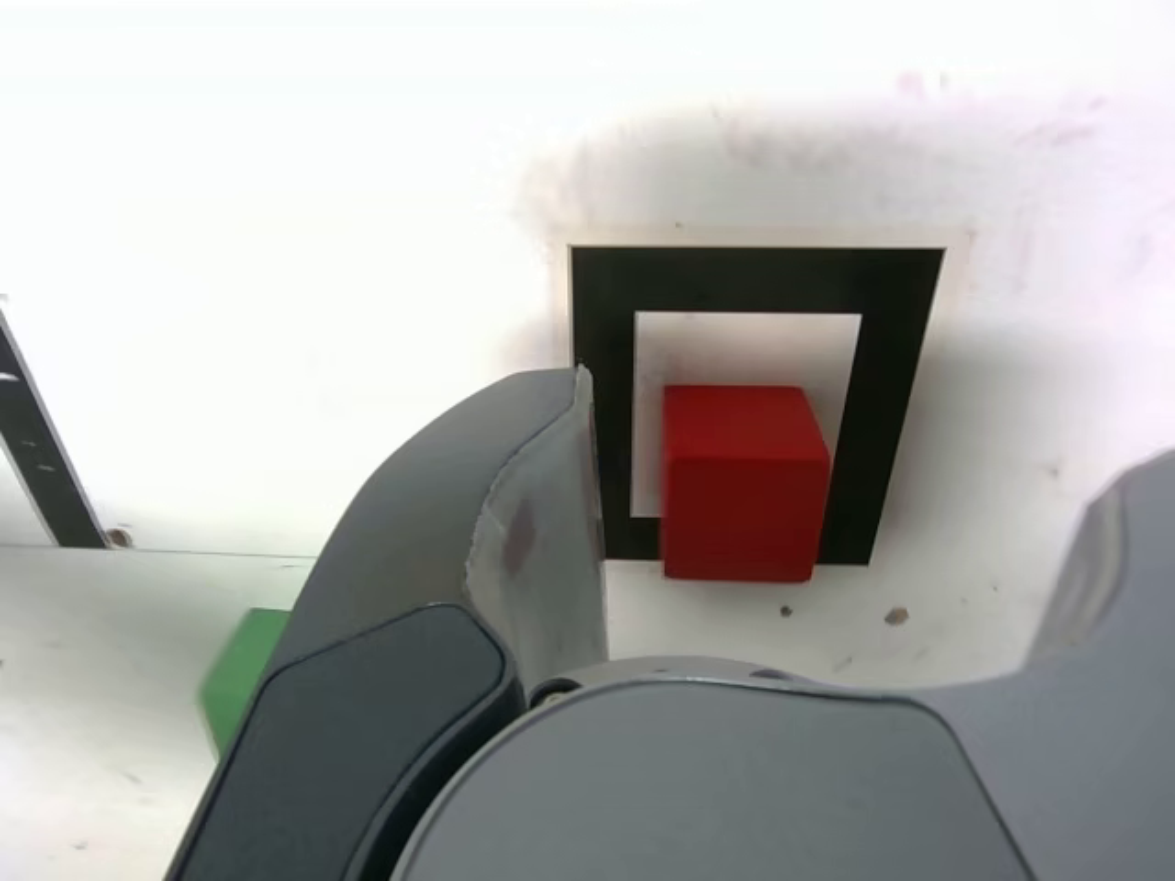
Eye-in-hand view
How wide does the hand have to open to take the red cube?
0.041m
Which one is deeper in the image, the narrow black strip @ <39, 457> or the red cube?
the narrow black strip
